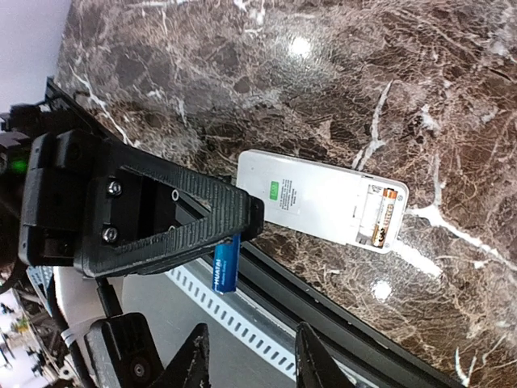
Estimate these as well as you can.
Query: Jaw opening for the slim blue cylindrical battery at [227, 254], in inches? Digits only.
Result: 0.4
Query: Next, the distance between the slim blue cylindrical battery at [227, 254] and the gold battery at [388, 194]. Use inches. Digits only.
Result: 5.0
